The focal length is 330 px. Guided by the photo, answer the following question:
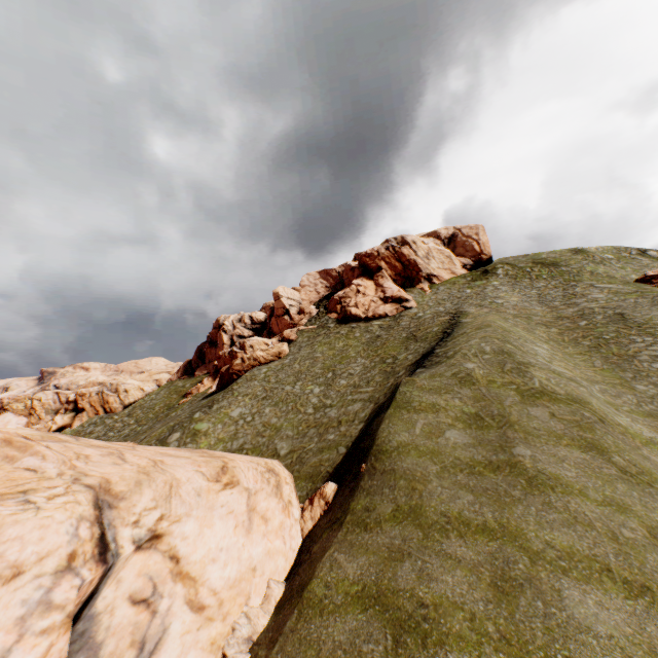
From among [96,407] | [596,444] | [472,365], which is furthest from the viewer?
[96,407]

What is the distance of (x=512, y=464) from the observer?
1301 centimetres

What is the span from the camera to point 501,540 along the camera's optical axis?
32.8 feet

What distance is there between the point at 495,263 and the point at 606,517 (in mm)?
55405

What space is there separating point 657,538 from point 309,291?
6017cm

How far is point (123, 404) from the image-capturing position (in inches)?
2516

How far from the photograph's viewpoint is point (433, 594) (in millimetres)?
8711

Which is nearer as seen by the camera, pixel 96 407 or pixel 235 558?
pixel 235 558

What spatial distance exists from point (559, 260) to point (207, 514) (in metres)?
62.6

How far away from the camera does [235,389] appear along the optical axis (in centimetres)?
4016

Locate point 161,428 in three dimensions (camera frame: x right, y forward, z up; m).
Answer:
(-19.49, 38.38, -11.57)

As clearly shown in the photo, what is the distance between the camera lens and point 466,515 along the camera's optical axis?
11148mm

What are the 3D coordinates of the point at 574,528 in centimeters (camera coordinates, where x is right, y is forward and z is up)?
(755, 1013, -616)

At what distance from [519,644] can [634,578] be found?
4.00 m

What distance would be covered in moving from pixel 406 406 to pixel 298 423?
1489 cm

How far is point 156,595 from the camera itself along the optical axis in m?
9.05

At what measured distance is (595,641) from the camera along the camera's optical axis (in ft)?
23.9

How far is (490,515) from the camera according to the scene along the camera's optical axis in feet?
35.9

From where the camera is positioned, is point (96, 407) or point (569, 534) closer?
point (569, 534)

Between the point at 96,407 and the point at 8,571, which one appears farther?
the point at 96,407

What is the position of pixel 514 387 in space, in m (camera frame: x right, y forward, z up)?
(10.31, 18.28, -3.23)

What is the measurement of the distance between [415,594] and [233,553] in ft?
20.5

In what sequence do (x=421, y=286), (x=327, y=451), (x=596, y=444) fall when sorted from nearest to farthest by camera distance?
(x=596, y=444) < (x=327, y=451) < (x=421, y=286)
